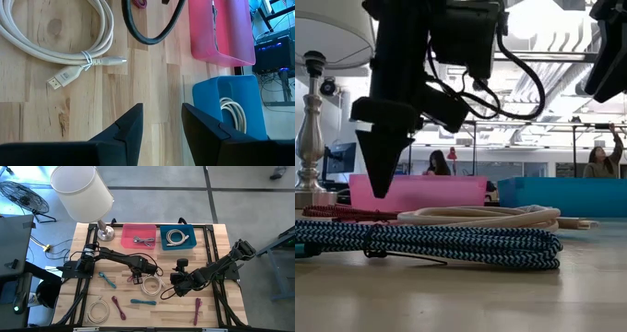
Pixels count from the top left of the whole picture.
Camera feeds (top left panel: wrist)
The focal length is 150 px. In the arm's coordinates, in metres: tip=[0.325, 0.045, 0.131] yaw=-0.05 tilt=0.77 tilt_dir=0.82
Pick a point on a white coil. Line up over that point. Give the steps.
White coil: at (69, 46)
Spot straight below the gripper: (108, 110)
Offset right in the picture ≈ -0.064 m
Offset up in the picture ≈ 0.090 m
Picture right, in the arm's axes = (cos(yaw), sin(yaw)) = (cos(-0.05), sin(-0.05)) = (0.999, -0.050)
Picture up, in the arm's axes = (-sin(yaw), cos(yaw)) = (0.050, 0.999)
Move = offset right · picture right + offset up · picture up = -0.064 · (0.999, -0.050) + 0.090 · (0.050, 0.999) = (-0.059, 0.093) m
Goal = tip + move = (0.325, 0.045) + (-0.059, 0.093) = (0.266, 0.138) m
Distance to move = √((-0.059)² + 0.093²) = 0.110 m
Lined up before the move (within 0.02 m)? 0.110 ≥ 0.02, so no
